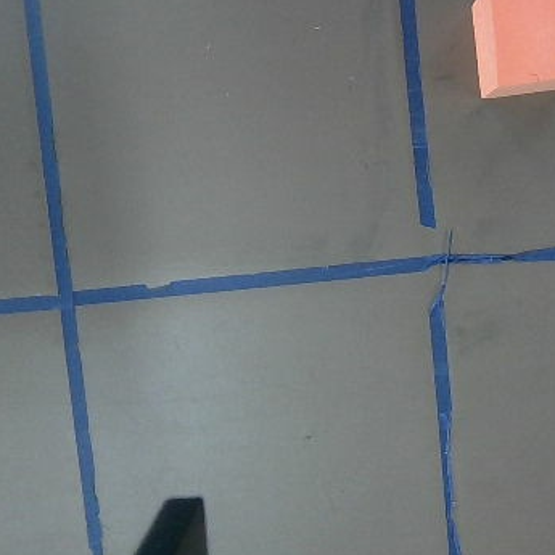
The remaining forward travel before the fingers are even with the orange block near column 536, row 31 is 11 in.
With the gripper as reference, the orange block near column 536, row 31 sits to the right.
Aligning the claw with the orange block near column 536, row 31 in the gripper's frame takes 3 in right and 6 in up.
